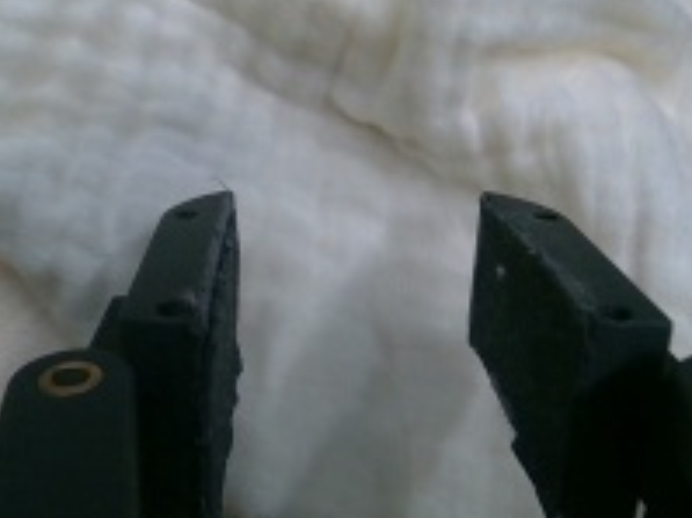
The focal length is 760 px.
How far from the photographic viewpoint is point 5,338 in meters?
0.109

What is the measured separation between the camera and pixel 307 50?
0.119 meters

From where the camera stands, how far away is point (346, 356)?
101 millimetres

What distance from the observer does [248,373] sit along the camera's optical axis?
97 mm

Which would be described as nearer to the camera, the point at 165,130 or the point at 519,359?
the point at 519,359

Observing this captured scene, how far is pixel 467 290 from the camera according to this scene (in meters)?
0.106

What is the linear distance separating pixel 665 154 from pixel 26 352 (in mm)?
99

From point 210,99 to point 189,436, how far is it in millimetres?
57

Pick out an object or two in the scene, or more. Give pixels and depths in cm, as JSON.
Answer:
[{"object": "cloth", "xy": [530, 15], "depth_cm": 12.7}]

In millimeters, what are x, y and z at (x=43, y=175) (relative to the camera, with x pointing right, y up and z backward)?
(-40, 11, -98)

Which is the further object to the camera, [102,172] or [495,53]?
[495,53]

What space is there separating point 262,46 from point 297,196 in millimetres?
27

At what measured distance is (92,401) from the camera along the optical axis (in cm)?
6.3

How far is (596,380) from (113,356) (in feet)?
0.147

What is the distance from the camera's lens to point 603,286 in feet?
0.251

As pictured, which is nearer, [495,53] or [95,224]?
[95,224]

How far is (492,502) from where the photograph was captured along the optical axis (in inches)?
3.80

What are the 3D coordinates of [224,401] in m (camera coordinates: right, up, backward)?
(-0.013, -0.015, -0.082)
